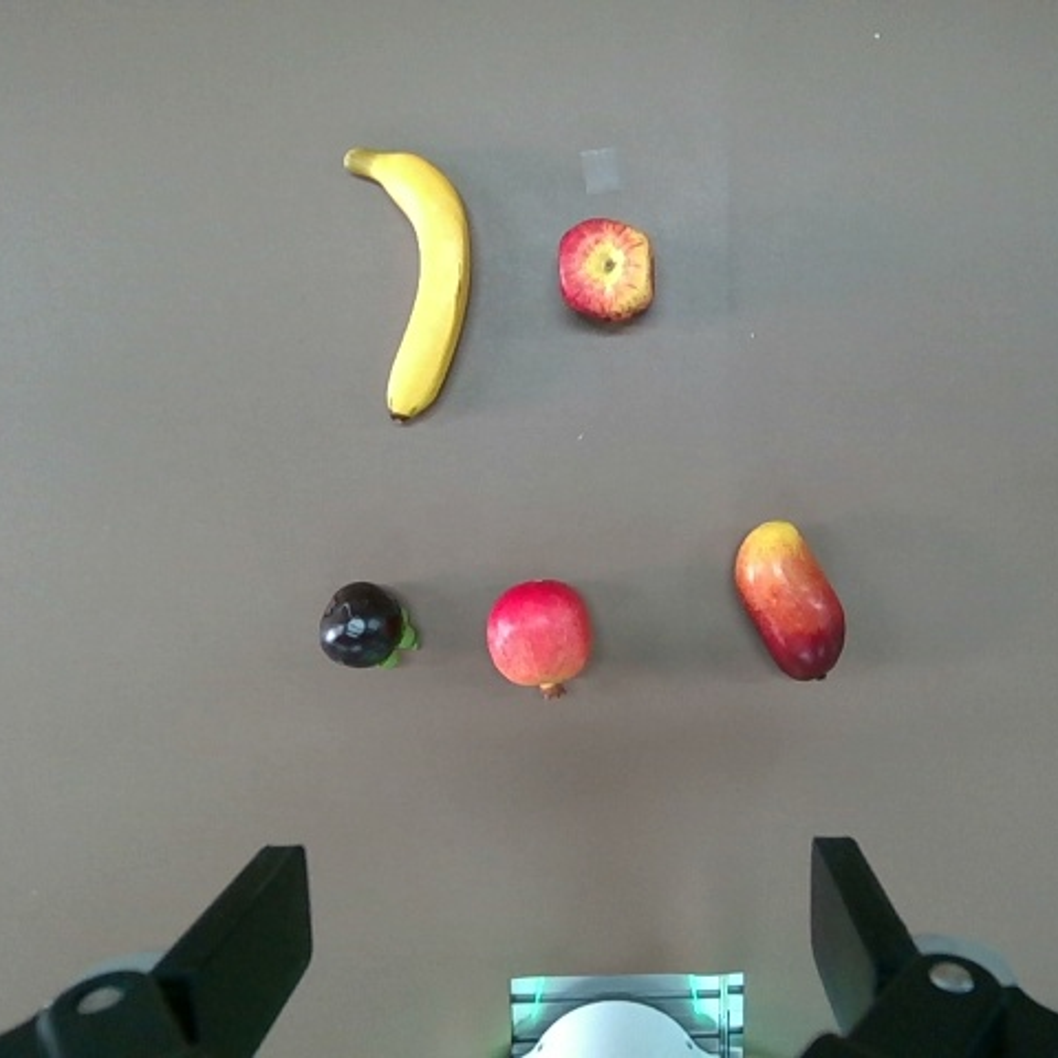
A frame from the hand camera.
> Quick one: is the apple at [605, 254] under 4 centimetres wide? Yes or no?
no
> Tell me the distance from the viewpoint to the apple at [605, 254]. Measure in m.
0.568 metres
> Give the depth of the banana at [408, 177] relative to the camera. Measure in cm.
58.9 centimetres
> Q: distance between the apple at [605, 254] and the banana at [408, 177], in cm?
15.1 centimetres
